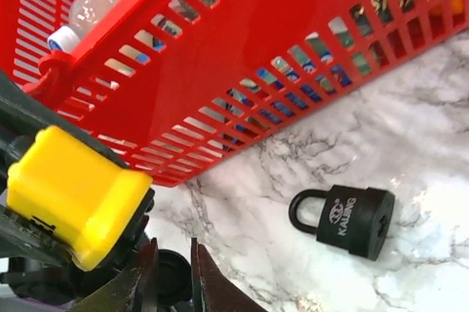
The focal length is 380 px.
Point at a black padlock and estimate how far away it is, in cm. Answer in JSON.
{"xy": [355, 218], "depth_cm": 30.2}
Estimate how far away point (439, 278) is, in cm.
27.9
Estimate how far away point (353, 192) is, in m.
0.31
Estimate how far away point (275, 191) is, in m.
0.39
